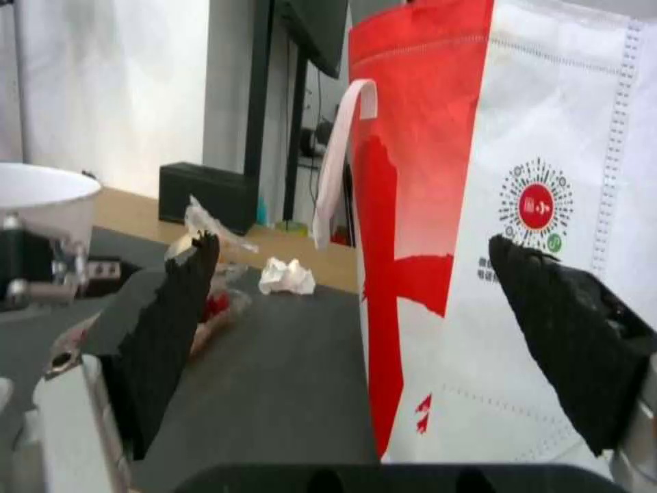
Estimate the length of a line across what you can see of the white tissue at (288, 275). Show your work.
True size: about 8.7 cm
Edge pixels: (261, 275), (312, 275)
Apparent size = 312 - 261 = 51 px
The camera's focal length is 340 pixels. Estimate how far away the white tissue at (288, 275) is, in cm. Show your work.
Depth = focal length * true size / apparent size = 340 * 8.7 / 51 = 58.0 cm
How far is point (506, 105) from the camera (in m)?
0.210
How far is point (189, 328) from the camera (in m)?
0.100
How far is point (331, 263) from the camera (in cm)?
73.2
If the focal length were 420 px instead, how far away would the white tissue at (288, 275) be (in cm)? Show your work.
Depth = focal length * true size / apparent size = 420 * 8.7 / 51 = 71.6 cm
